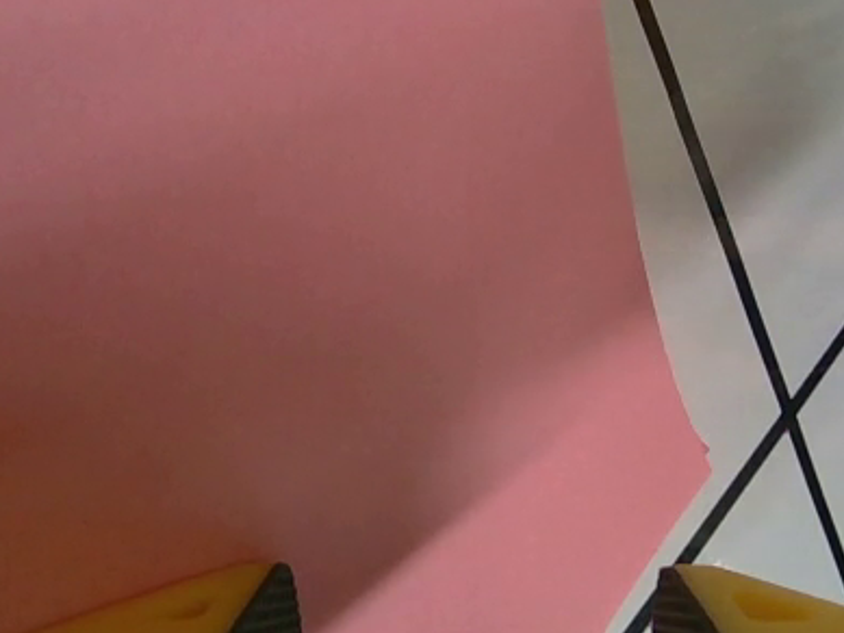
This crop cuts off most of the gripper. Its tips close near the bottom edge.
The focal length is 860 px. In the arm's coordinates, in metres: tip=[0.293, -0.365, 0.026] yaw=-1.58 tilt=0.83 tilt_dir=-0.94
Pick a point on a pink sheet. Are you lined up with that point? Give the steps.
Pink sheet: pixel (202, 237)
Spot straight below the gripper: (383, 564)
Error right in the image ≈ -0.023 m
Error up in the image ≈ 0.040 m
Image right, in the arm's axes = (cos(yaw), sin(yaw)) = (cos(-1.58), sin(-1.58)) = (-0.009, -1.000)
Image up, in the arm's axes = (-sin(yaw), cos(yaw)) = (1.000, -0.009)
Move = error right · image right + error up · image up = -0.023 · (-0.009, -1.000) + 0.040 · (1.000, -0.009) = (0.040, 0.023) m
New position = tip + move = (0.293, -0.365) + (0.040, 0.023) = (0.333, -0.342) m
Length of the move = √(0.040² + 0.023²) = 0.046 m
Lined up (within 0.02 m)? 0.046 ≥ 0.02, so no
